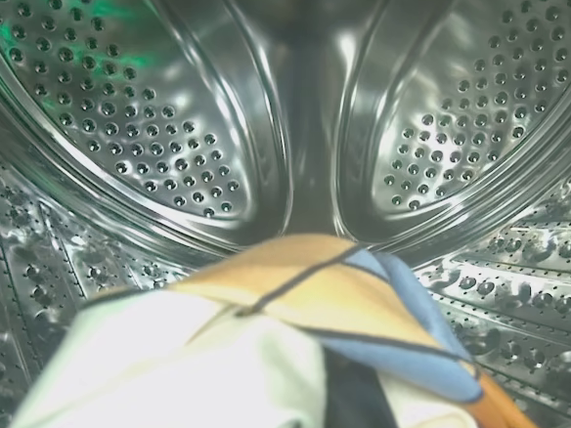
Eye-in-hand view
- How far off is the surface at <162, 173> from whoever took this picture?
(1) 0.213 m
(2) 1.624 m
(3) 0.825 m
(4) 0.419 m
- (4)
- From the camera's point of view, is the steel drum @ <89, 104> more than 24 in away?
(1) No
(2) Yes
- (1)
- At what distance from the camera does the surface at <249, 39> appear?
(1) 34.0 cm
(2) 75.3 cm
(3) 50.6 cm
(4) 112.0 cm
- (1)
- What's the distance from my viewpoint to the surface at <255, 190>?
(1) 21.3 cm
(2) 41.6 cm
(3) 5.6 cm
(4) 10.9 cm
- (2)
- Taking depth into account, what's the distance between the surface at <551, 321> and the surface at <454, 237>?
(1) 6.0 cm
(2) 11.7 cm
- (2)
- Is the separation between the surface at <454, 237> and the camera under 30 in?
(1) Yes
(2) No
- (1)
